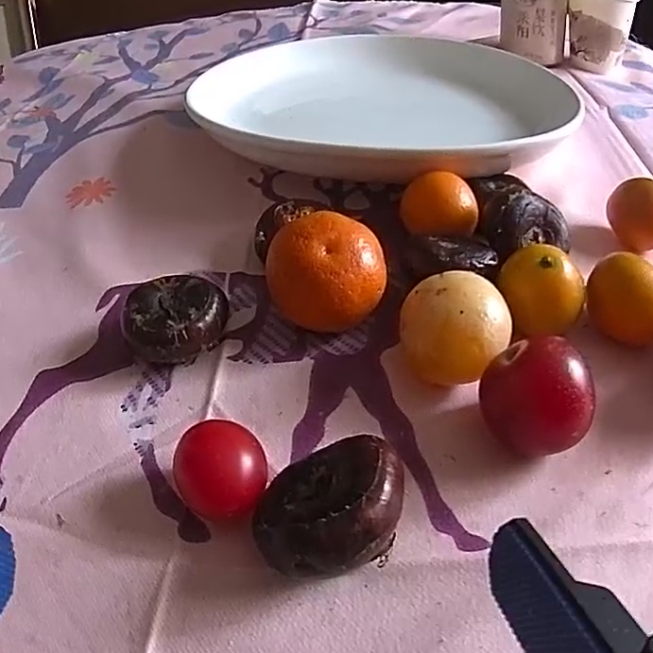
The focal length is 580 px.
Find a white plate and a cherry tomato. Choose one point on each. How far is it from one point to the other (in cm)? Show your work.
White plate: at (384, 108), depth ≈ 37.0 cm
Cherry tomato: at (220, 469), depth ≈ 16.4 cm
Difference in the image plane ≈ 23.2 cm
Depth difference = 37.0 − 16.4 = 20.6 cm
Total distance = √(difference in the image plane² + depth difference²) = √(23.2² + 20.6²) = 31.0 cm
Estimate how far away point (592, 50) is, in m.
0.412
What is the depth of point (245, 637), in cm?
14.8
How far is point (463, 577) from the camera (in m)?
0.151
